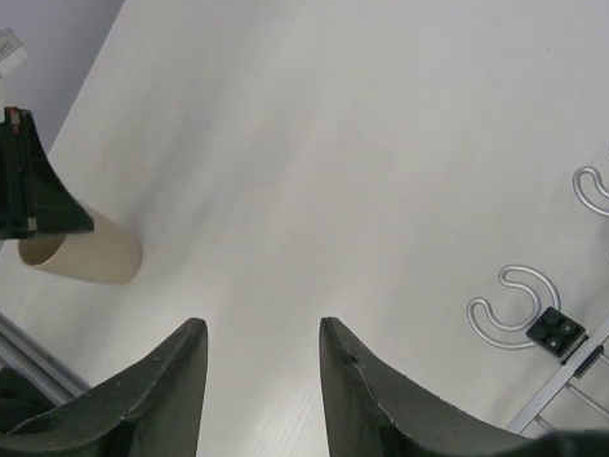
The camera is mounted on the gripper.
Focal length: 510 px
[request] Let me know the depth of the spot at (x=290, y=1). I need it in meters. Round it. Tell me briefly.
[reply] Looking through the camera, the spot at (x=290, y=1) is about 0.57 m away.
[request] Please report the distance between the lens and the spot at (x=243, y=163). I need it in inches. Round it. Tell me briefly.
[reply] The spot at (x=243, y=163) lies at roughly 20 in from the camera.
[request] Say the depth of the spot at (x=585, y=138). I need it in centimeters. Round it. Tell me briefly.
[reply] Seen from the camera, the spot at (x=585, y=138) lies at a depth of 37 cm.
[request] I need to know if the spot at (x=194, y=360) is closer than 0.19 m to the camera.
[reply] yes
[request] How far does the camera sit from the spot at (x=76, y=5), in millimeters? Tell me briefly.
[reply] The spot at (x=76, y=5) has a depth from the camera of 743 mm.
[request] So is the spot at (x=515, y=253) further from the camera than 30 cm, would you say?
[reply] yes
